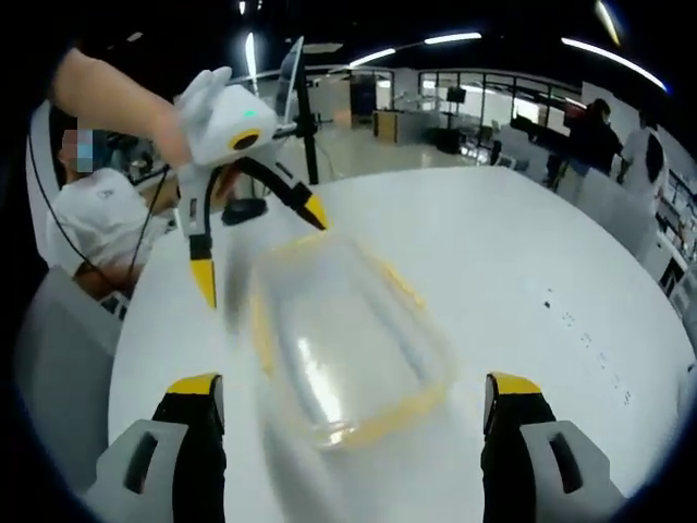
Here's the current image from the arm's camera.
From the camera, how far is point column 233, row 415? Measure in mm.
Roughly 155 mm.
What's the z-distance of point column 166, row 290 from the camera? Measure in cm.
Roughly 27.6 cm.
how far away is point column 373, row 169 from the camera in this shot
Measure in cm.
Roughly 279.9 cm.
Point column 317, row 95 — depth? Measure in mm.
Roughly 4139 mm.
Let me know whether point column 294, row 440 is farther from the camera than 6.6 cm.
Yes.
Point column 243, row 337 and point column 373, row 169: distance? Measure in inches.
Roughly 115.7 in.
